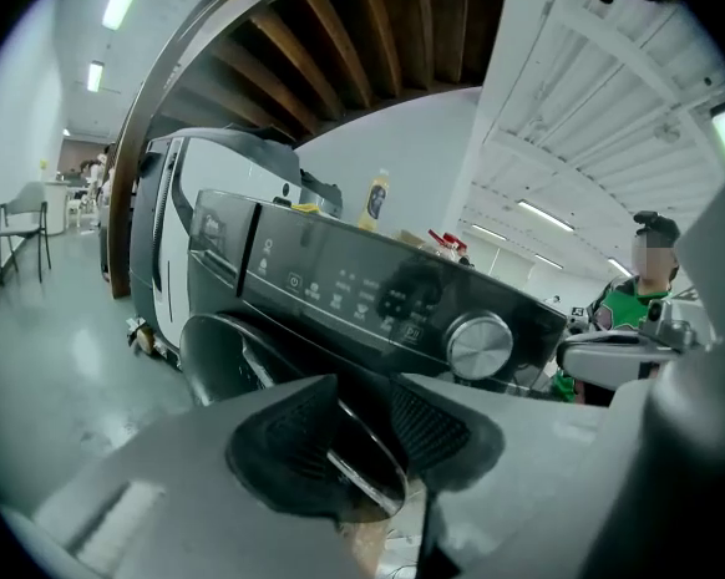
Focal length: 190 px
What depth does the camera see the surface at <516, 216> at? 2843 mm
Is the gap between the camera and the surface at <388, 287> smaller than 100 mm? no
Tell me how far it is between the surface at <516, 216> and the surface at <218, 365>. 4344 mm
distance from camera to the surface at <218, 365>? 216 mm
The surface at <425, 369> nearer to the lens than the surface at <416, 150>? yes
Depth comparison between the surface at <326, 258> and the surface at <510, 162>: which is farther? the surface at <510, 162>
